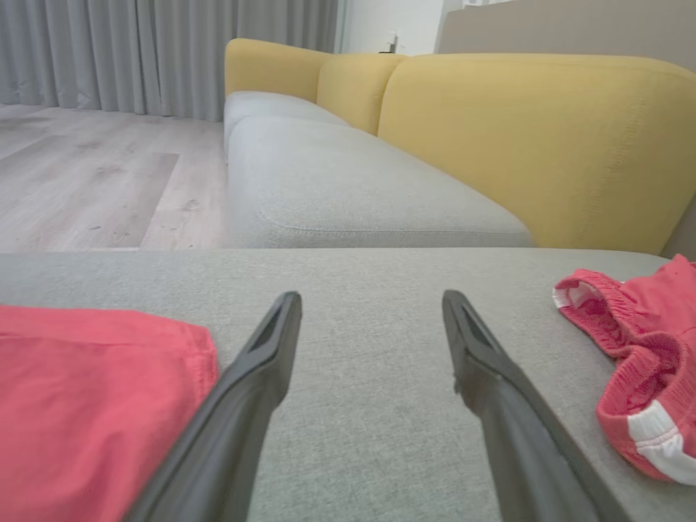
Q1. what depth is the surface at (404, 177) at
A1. 0.777m

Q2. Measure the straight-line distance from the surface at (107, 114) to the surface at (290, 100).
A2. 1.689m

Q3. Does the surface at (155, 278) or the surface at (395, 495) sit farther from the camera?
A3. the surface at (155, 278)

